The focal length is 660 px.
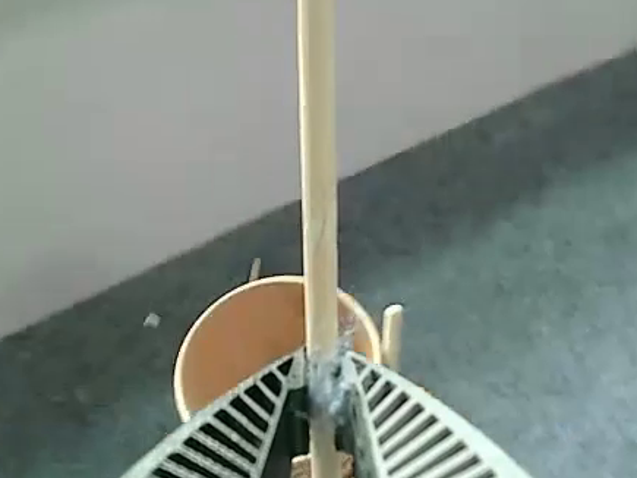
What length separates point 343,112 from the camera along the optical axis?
0.492 metres

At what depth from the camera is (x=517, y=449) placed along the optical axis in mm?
394

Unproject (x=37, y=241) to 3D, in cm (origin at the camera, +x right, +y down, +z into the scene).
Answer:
(-18.5, 0.2, 44.9)

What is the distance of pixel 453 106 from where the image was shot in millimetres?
541

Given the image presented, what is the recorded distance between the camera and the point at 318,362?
126 millimetres

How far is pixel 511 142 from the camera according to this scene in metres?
0.567

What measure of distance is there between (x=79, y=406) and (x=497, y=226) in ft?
1.081

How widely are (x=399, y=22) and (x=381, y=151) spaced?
11.1 centimetres

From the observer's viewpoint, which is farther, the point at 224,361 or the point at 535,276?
the point at 535,276

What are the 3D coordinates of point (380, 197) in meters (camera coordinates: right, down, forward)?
(0.051, -0.034, 0.544)

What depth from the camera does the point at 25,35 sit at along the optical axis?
0.360 m

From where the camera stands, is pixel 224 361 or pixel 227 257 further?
pixel 227 257

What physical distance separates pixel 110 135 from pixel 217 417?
0.344 m

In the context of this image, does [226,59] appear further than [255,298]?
Yes

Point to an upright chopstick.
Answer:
[315, 138]

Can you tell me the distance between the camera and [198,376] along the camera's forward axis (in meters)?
0.257

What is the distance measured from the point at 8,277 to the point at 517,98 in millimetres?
422

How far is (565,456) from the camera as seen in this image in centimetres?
38.8
